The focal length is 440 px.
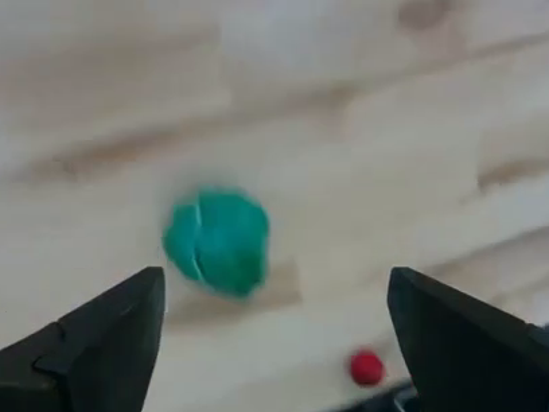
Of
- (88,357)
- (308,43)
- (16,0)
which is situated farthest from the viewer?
(308,43)

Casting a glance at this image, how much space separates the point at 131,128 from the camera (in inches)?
7.69

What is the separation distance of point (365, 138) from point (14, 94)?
0.170 meters

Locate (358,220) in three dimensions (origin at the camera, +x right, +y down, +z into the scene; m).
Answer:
(0.048, 0.008, 0.257)

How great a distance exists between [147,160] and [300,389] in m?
0.187

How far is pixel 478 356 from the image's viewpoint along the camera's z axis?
0.075 metres

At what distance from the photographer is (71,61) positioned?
178 mm

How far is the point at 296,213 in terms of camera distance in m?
0.241

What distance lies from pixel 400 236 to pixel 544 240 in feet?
0.397

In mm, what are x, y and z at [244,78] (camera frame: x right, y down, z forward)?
(-14, -60, 205)

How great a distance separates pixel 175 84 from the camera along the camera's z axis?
19.5 cm

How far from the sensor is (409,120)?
244mm

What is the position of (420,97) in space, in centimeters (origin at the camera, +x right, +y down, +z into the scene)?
(7.8, -5.8, 24.1)

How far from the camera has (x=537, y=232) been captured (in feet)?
1.020

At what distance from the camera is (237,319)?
254mm

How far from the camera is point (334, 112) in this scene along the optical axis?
227 mm

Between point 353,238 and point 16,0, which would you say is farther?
point 353,238

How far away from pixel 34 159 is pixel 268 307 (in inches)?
5.86

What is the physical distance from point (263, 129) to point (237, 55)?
37 mm

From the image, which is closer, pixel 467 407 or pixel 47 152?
pixel 467 407

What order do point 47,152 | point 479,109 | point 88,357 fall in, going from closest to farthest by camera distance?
point 88,357
point 47,152
point 479,109

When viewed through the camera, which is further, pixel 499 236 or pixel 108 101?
pixel 499 236

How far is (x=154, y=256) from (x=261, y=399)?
0.426 feet
